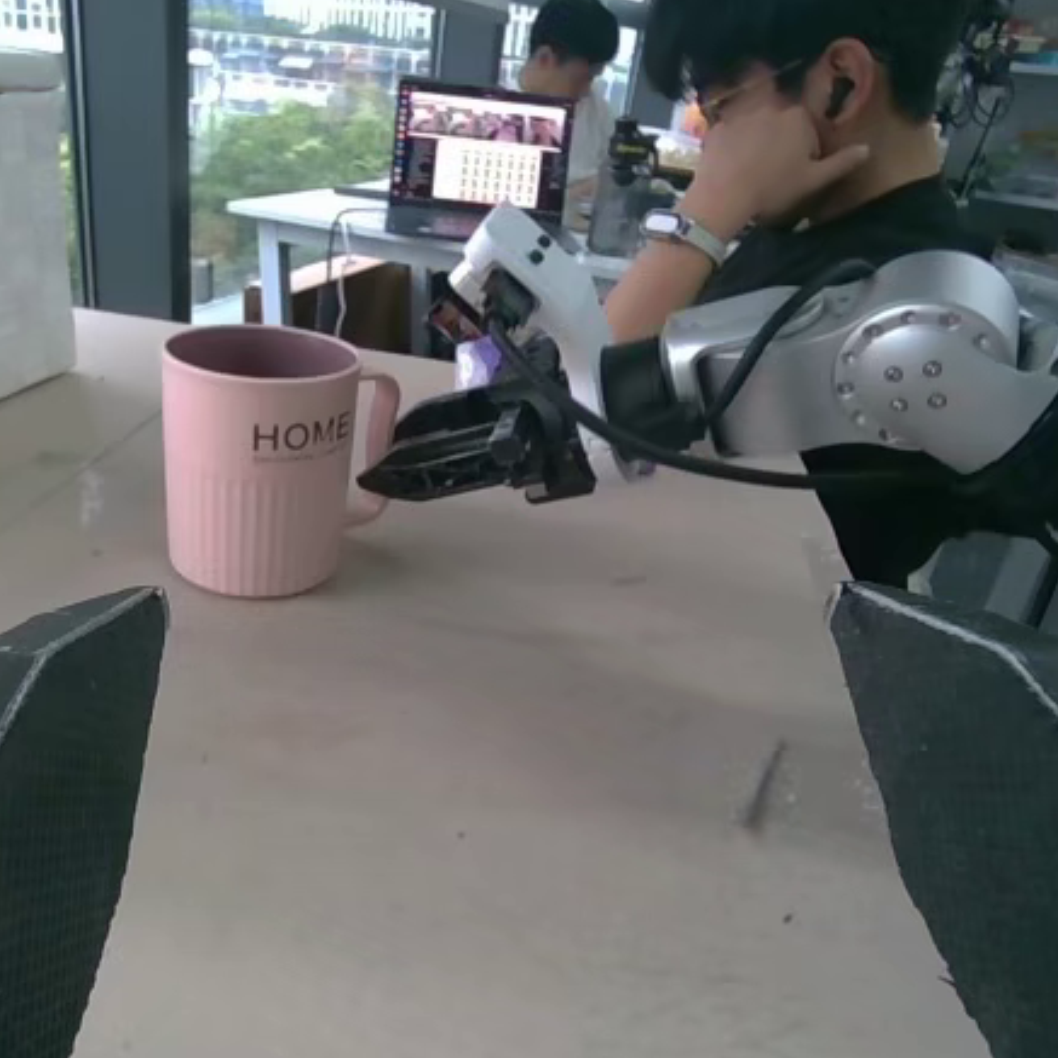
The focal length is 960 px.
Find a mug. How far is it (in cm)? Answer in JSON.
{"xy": [260, 400], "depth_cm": 35.1}
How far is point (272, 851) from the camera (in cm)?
28.0
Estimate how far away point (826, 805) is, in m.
0.323
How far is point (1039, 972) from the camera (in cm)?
6.7
